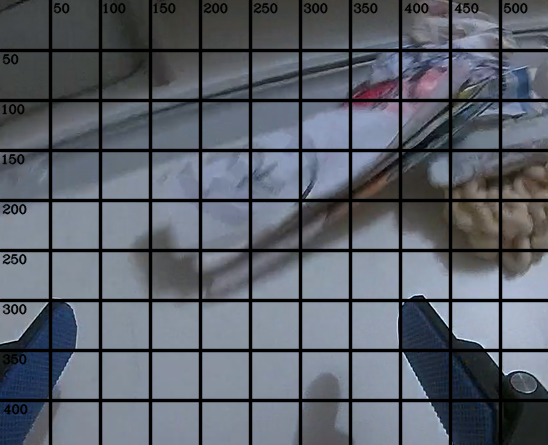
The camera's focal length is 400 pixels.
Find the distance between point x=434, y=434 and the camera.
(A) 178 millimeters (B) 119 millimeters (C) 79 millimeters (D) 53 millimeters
(B)
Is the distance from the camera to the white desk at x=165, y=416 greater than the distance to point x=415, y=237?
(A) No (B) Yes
(A)
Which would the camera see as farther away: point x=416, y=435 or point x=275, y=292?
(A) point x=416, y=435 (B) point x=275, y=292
(B)
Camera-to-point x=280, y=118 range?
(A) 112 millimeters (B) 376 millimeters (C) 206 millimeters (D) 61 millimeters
(C)
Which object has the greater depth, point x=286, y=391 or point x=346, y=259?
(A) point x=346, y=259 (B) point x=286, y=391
(A)
